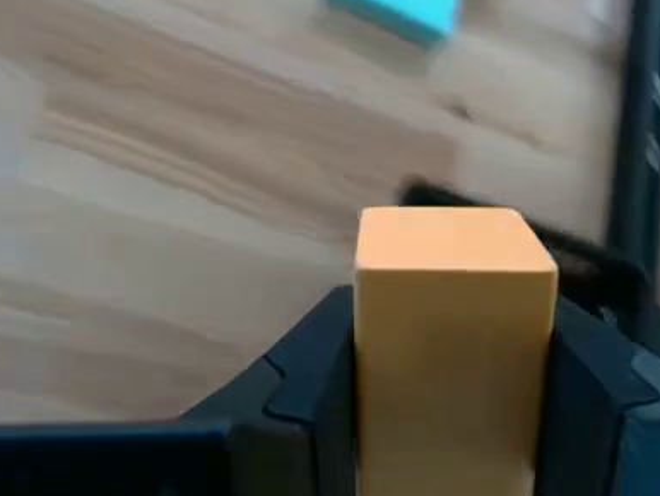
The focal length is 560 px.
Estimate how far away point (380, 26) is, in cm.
27.2
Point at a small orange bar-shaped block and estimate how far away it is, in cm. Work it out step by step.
Position in the image: (457, 271)
Edge pixels: (356, 363), (544, 363)
Span in pixels = 544 - 356 = 188 px
Actual span ≈ 2.8 cm
Distance = focal length * actual span / span in pixels = 560 * 2.8 / 188 = 8.3 cm
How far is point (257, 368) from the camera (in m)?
0.072
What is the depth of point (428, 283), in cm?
7.9
